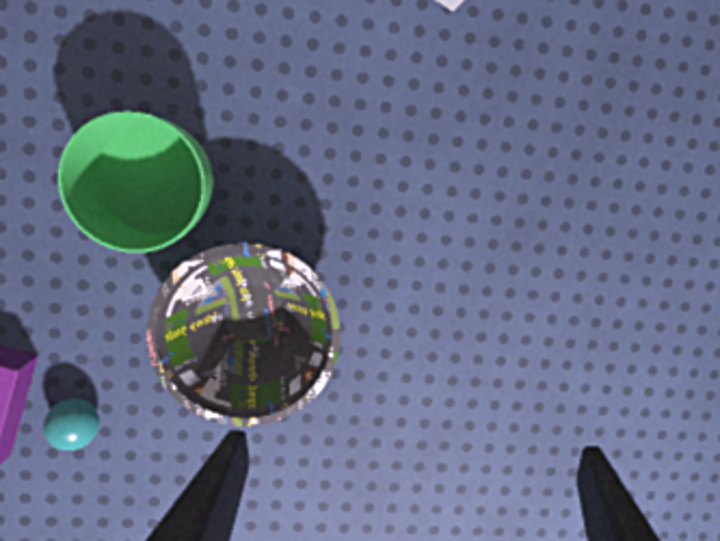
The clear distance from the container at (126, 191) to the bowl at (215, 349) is 1.2 centimeters.
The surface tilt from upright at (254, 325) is 90°.
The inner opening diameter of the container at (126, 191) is 6.7 centimeters.
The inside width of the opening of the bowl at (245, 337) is 9.1 centimeters.
